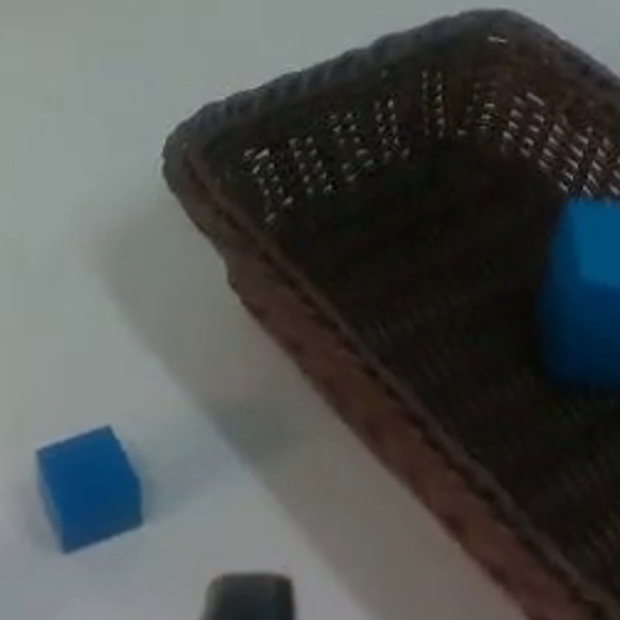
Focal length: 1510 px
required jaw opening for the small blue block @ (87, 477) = 0.032 meters
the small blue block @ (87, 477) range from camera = 0.518 meters
